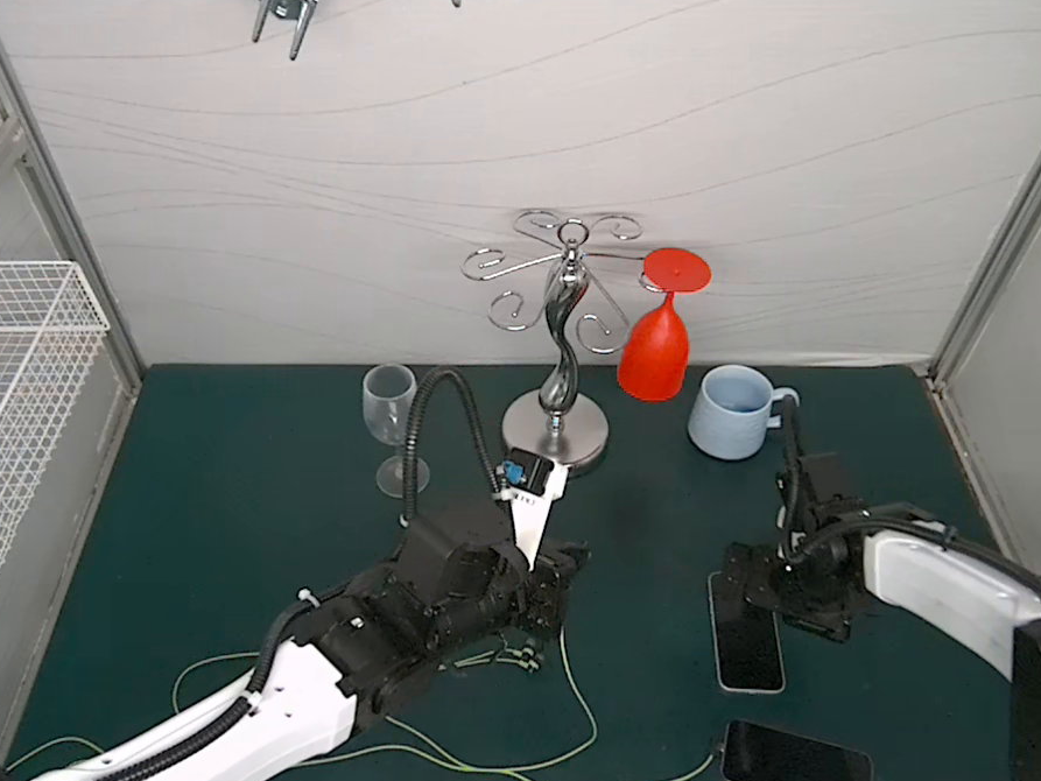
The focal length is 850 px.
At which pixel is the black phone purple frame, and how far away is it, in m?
(767, 761), 1.062 m
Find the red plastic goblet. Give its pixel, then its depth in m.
(656, 345), 0.991 m
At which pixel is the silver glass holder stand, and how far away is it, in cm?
(560, 279), 94.7 cm
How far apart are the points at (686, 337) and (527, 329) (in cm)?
22.4
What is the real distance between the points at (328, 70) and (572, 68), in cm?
26.2
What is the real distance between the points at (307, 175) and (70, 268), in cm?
34.9
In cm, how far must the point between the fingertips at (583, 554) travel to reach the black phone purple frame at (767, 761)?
48.6
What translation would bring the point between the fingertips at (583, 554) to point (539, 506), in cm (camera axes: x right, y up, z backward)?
-4.3, 4.9, 9.0
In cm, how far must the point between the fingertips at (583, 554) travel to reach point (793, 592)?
21.5
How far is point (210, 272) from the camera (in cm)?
111.1
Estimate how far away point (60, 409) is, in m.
0.75
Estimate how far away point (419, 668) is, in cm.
57.4
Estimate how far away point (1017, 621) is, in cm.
52.2
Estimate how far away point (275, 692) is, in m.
0.52
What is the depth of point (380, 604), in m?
0.61
